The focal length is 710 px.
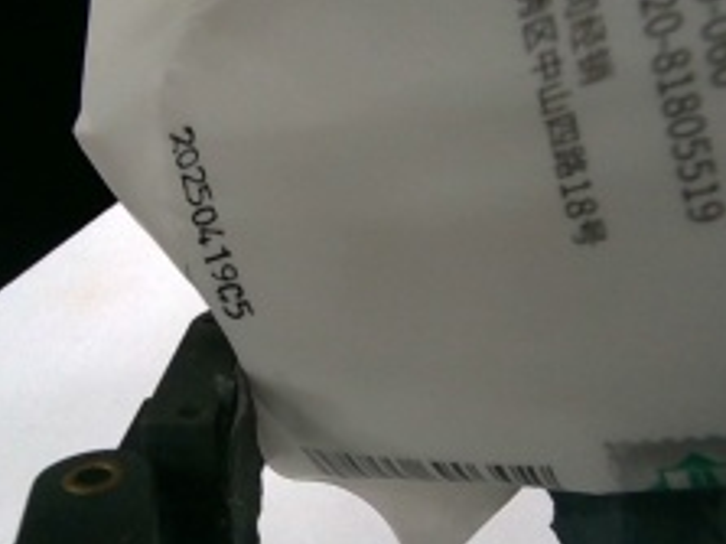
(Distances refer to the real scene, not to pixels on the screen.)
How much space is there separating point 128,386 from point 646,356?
0.270 meters

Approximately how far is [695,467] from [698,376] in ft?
0.033

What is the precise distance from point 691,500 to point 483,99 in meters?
0.047

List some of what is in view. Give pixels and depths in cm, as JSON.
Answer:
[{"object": "white bag", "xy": [561, 167], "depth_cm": 6.2}]

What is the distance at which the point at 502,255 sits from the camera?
0.219 ft

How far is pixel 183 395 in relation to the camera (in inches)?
3.21

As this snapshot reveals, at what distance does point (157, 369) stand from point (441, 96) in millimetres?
266

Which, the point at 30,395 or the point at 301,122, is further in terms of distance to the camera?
the point at 30,395

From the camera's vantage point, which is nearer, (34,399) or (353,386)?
(353,386)

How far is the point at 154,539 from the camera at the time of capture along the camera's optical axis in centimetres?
6.1

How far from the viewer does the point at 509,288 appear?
0.223ft

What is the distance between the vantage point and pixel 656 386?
66mm

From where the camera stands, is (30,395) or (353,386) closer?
(353,386)

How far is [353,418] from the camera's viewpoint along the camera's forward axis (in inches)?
3.30

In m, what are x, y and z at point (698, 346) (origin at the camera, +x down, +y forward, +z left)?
(0.007, 0.063, -0.030)

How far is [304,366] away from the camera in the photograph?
0.273 ft

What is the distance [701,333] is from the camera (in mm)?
63

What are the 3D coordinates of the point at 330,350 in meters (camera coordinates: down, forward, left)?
(0.009, 0.081, 0.004)
